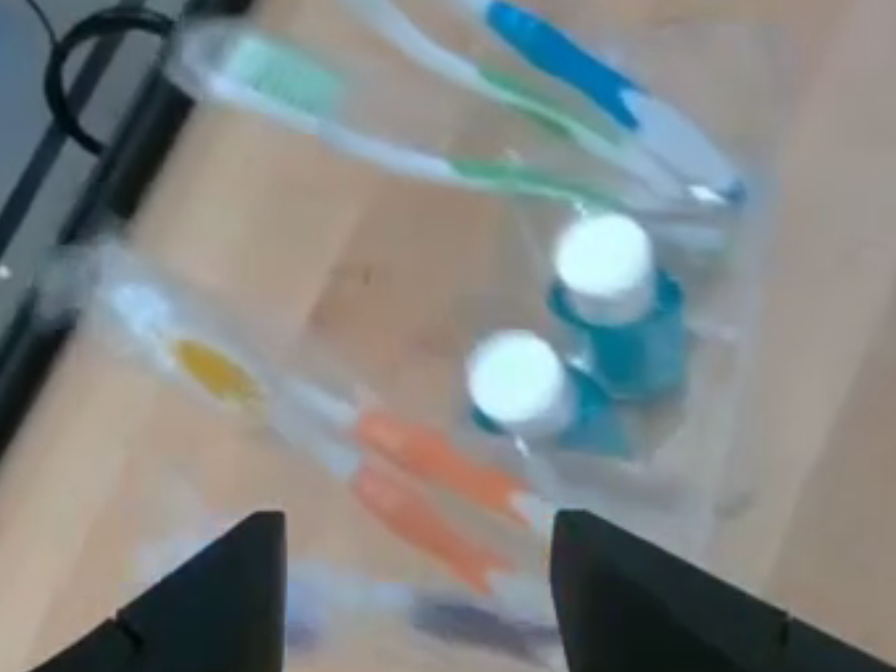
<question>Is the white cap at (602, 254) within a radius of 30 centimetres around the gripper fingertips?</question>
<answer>yes</answer>
